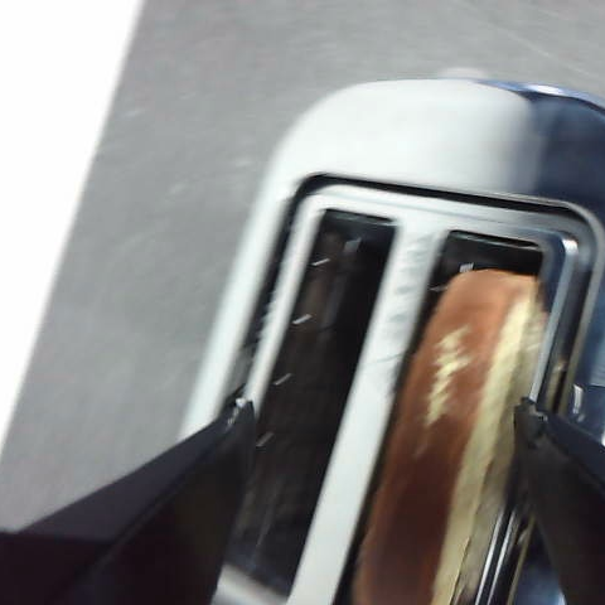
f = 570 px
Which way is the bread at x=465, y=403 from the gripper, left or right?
right
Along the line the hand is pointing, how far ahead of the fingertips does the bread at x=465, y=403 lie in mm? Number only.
22
